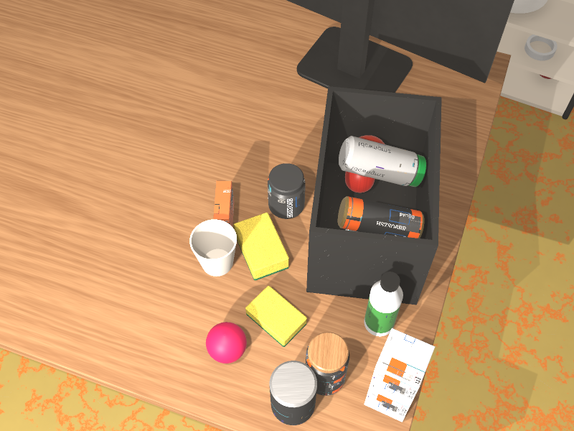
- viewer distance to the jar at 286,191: 1.3 m
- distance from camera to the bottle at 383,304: 1.2 m
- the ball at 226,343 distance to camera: 1.2 m
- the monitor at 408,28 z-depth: 1.4 m
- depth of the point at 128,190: 1.4 m
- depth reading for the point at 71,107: 1.5 m
